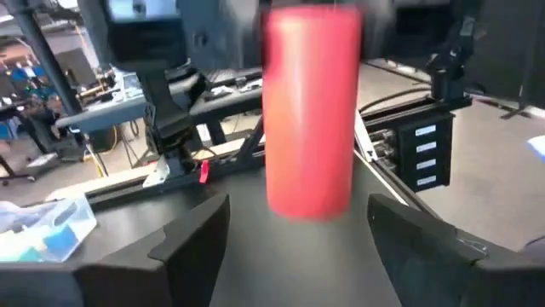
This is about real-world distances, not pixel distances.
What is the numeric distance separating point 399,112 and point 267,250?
0.431 meters

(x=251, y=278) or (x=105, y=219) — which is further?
(x=105, y=219)

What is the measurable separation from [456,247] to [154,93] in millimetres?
516

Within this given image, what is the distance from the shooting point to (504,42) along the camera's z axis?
2.277 meters

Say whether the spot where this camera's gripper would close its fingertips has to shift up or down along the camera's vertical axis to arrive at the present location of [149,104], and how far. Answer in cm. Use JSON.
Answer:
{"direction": "up", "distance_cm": 11.3}

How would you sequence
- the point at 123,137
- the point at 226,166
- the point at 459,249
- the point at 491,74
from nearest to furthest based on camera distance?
the point at 459,249 → the point at 226,166 → the point at 491,74 → the point at 123,137

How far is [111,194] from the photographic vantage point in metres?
0.585

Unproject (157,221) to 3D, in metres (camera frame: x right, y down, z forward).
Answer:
(-0.204, 0.112, 0.478)

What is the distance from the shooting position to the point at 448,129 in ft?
1.958

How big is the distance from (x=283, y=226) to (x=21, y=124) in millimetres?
4704

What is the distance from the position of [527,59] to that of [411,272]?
2.991 m

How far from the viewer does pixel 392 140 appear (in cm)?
60.5

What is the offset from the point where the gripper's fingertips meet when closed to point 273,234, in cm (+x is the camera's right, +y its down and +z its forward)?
(-1.2, 8.8, 27.1)

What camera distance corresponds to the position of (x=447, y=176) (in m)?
0.641

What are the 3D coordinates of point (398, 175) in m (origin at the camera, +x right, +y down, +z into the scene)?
(0.283, 0.043, 0.633)

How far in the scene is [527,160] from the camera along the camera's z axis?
166.1 cm

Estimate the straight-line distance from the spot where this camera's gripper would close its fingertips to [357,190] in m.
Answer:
0.334

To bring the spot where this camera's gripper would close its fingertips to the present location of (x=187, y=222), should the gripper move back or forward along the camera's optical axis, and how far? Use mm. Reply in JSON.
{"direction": "back", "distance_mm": 31}

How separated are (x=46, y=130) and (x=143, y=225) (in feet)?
14.758

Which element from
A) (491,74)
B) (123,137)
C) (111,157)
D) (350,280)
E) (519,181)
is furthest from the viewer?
(123,137)

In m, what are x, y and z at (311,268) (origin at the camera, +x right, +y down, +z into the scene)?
(0.042, 0.128, 0.317)

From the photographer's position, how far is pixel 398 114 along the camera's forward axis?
593 millimetres

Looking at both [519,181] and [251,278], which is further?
[519,181]

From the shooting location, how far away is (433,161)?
24.48 inches

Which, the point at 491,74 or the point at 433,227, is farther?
the point at 491,74

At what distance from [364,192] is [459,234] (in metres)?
0.354

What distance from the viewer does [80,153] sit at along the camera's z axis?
146.70 inches
